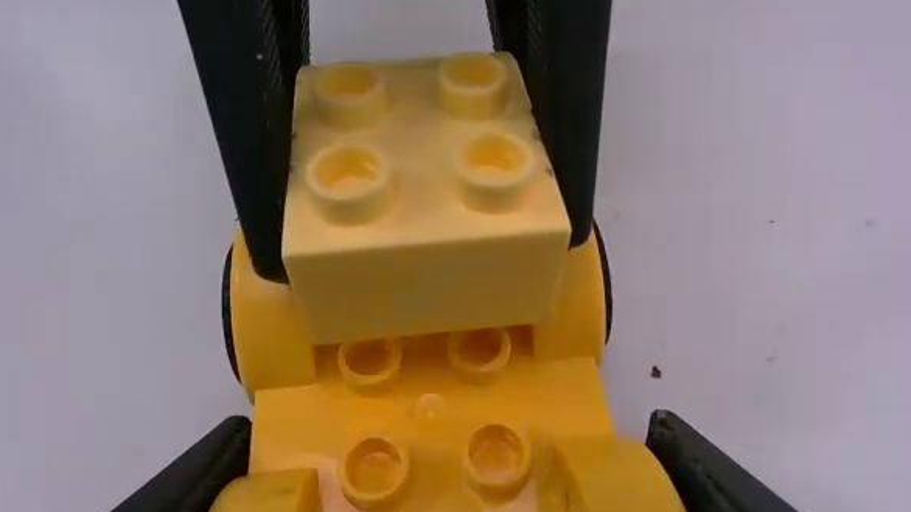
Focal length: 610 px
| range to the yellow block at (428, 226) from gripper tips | 4.3 centimetres |
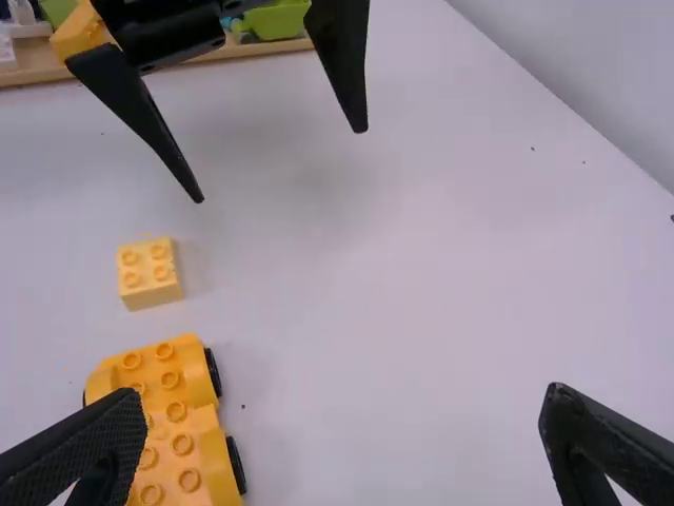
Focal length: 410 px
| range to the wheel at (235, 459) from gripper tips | 12.6 centimetres |
